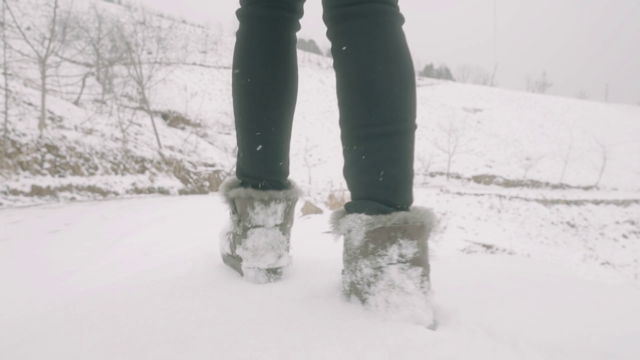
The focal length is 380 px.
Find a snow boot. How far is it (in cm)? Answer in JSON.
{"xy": [388, 262], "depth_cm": 63.0}
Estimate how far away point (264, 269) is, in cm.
68.8
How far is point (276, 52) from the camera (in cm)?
71.6
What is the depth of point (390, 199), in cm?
64.0
